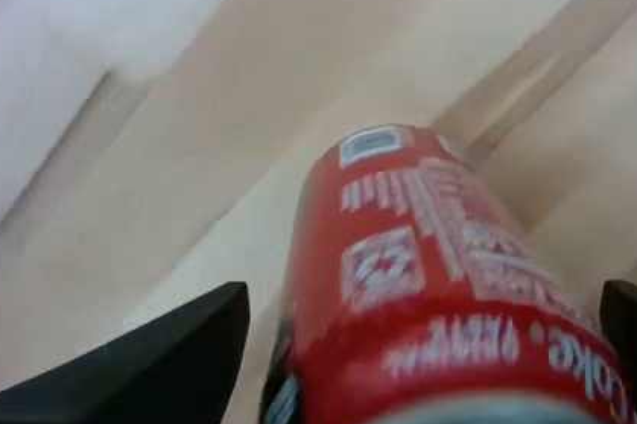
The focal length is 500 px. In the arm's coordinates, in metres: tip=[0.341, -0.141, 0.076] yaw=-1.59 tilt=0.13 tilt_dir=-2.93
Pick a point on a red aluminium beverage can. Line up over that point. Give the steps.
Red aluminium beverage can: pixel (435, 318)
Where the gripper would land: (414, 175)
Gap right in the image ≈ -0.005 m (as if seen from straight overhead; perspective puts the point's pixel right of the landing spot)
Gap up in the image ≈ 0.024 m (as if seen from straight overhead; perspective puts the point's pixel below the landing spot)
Image right, in the arm's axes = (cos(yaw), sin(yaw)) = (cos(-1.59), sin(-1.59)) = (-0.019, -1.000)
Image up, in the arm's axes = (-sin(yaw), cos(yaw)) = (1.000, -0.019)
Move = gap right · image right + gap up · image up = -0.005 · (-0.019, -1.000) + 0.024 · (1.000, -0.019) = (0.024, 0.005) m
New position = tip + move = (0.341, -0.141) + (0.024, 0.005) = (0.365, -0.136) m
Length of the move = √(0.024² + 0.005²) = 0.025 m
Already lined up (within 0.02 m)? 0.025 ≥ 0.02, so no
